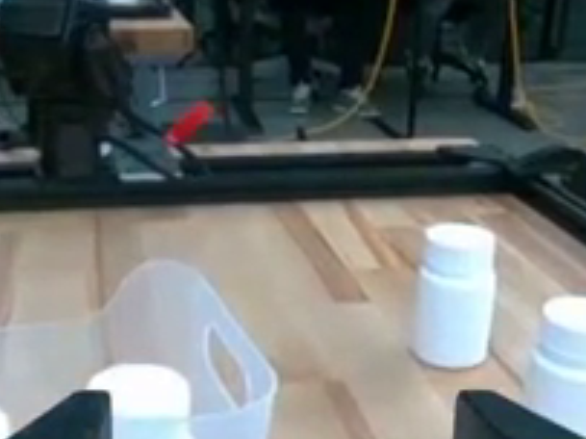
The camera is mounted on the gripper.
distance camera to pixel 443,278	0.500 m.
estimated depth of pixel 275,310	0.576 m.
pixel 1,281 vs pixel 318,24 closest	Pixel 1,281.
pixel 373,27 depth	4.634 m.
